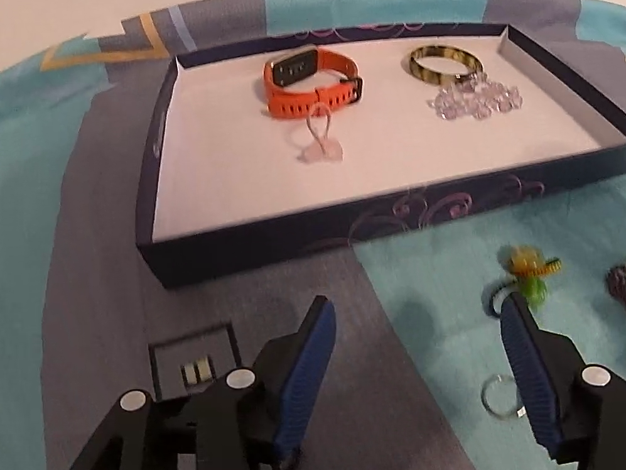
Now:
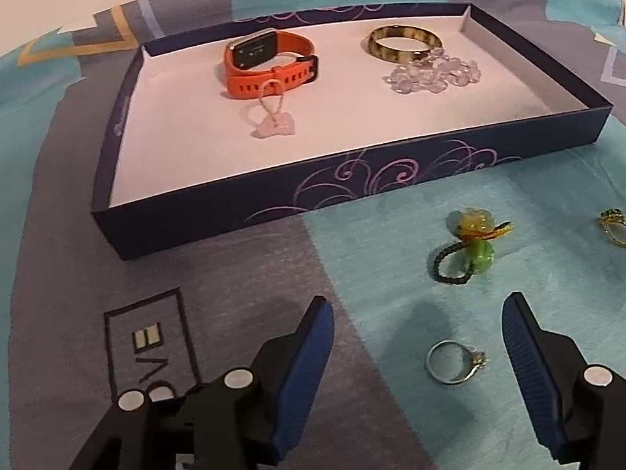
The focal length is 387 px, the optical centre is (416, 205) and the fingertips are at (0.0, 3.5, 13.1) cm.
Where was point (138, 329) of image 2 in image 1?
[188, 363]
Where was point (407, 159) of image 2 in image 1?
[462, 193]
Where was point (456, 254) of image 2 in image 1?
[509, 290]
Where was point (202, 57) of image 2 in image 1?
[238, 71]
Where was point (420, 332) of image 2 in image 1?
[477, 368]
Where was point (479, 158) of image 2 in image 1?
[528, 191]
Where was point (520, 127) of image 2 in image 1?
[569, 162]
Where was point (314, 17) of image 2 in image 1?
[353, 35]
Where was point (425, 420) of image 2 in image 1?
[481, 452]
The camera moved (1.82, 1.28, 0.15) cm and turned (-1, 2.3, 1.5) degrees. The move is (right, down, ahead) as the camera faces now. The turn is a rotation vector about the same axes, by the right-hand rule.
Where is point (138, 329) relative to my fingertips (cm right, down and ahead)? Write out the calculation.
In image 1: (188, 363)
Lens distortion: too large to triangulate
Depth: about 11.9 cm
Right of the camera: about -11.1 cm
Down from the camera: about 5.0 cm
Offset = (right, down, depth) - fingertips = (-11.1, 5.0, 11.9) - (0.0, 3.5, 13.1) = (-11.1, 1.5, -1.2) cm
Between the fingers? no
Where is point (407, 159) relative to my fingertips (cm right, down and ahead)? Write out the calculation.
In image 1: (462, 193)
Lens distortion: small
With the camera's turn undone = (462, 193) rotated by (1, -2.3, -1.5) degrees = (446, 185)
Disparity in x = 446 - 407 = 39 px
Pixels from centre = 446 - 416 = 30 px
Depth = (focal length * move right - pixels from centre * move ahead) / disparity = (387 * 1.82 - 30 * 0.15) / 39 = (704.34 - 4.5) / 39 = 699.84 / 39 = 17.9 cm
Right of the camera = (x - centre x) * depth / focal length = (407 - 416) * 17.9 / 387 = -0.4 cm
Down from the camera = (y - centre y) * depth / focal length = (159 - 205) * 17.9 / 387 = -2.1 cm
Offset = (right, down, depth) - fingertips = (-0.4, -2.1, 17.9) - (0.0, 3.5, 13.1) = (-0.4, -5.6, 4.8) cm
Between the fingers? no
